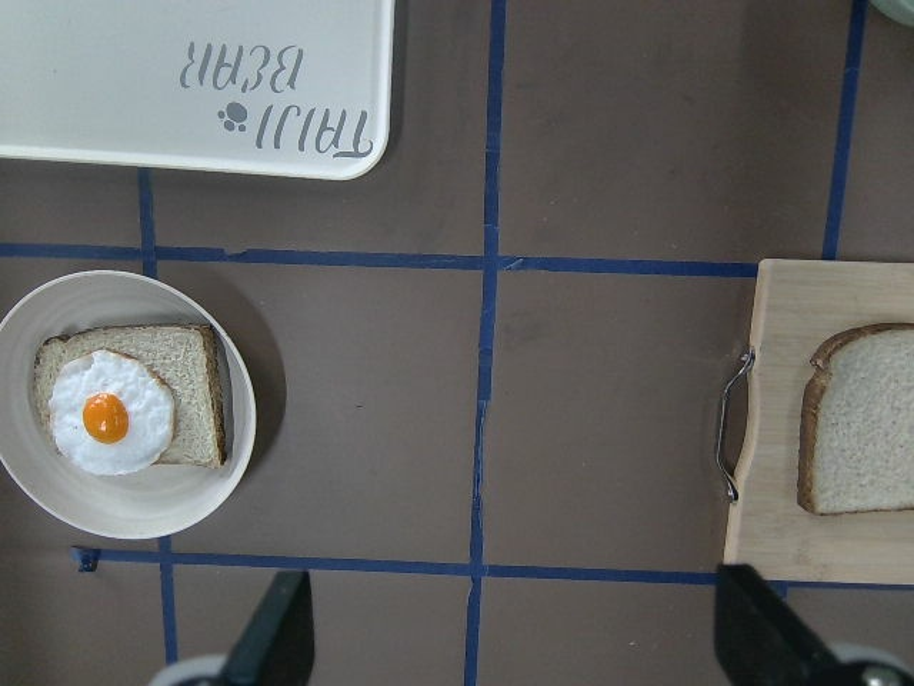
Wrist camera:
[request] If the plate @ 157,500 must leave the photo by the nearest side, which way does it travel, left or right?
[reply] left
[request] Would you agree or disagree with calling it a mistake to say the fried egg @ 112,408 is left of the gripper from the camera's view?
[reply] disagree
